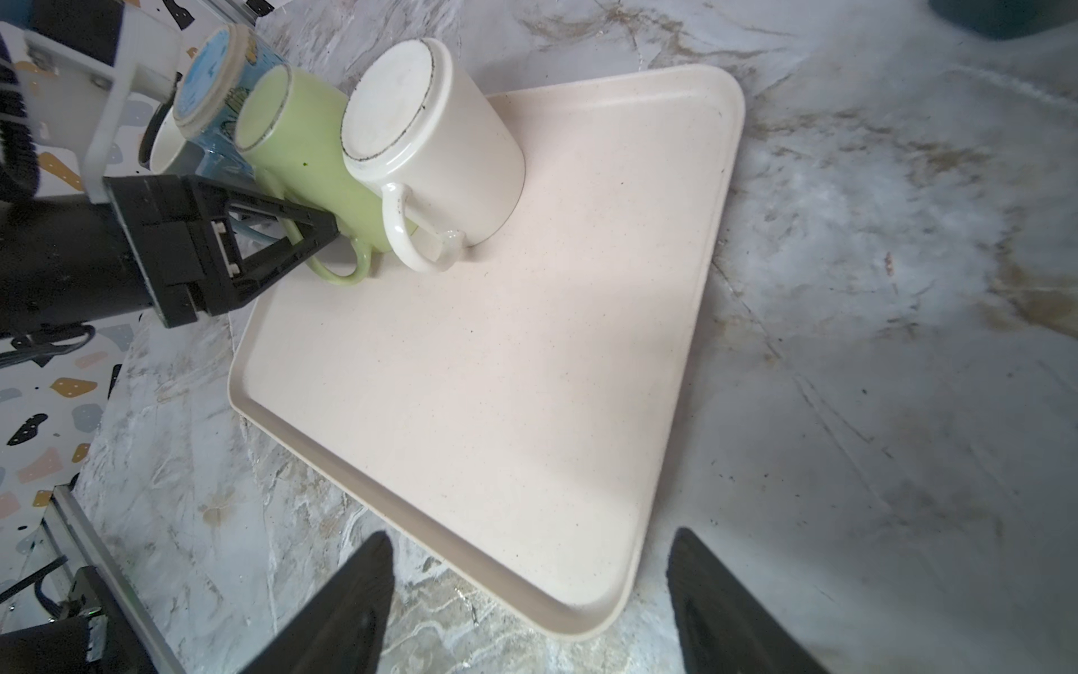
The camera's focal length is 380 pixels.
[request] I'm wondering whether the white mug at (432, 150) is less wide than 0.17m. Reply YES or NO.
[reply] YES
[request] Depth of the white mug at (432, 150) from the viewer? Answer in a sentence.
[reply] It's about 0.187m away.
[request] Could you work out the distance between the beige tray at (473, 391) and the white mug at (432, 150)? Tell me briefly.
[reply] Best guess: 0.124m.
